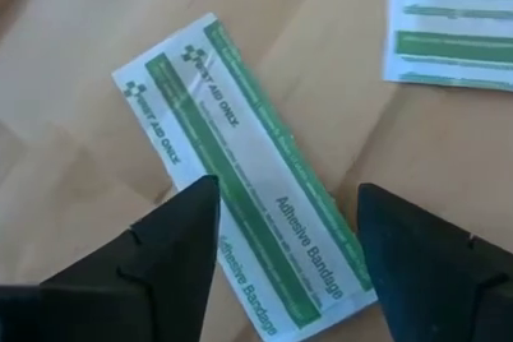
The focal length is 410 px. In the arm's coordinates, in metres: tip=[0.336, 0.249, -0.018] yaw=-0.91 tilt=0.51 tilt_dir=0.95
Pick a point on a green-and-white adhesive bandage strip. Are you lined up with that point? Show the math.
Green-and-white adhesive bandage strip: pixel (237, 171)
Where the gripper would land: (286, 200)
Offset right in the image: about -0.013 m
Offset up in the image: about 0.008 m
Image right, in the arm's axes = (cos(yaw), sin(yaw)) = (cos(-0.91), sin(-0.91)) = (0.614, -0.790)
Image up, in the arm's axes = (-sin(yaw), cos(yaw)) = (0.790, 0.614)
Move = offset right * image right + offset up * image up = -0.013 * (0.614, -0.790) + 0.008 * (0.790, 0.614) = (-0.002, 0.015) m
Goal = tip + move = (0.336, 0.249) + (-0.002, 0.015) = (0.334, 0.264) m
Distance to move = sqrt((-0.002)^2 + 0.015^2) = 0.015 m
Lined up (within 0.02 m)? 0.015 < 0.02, so yes
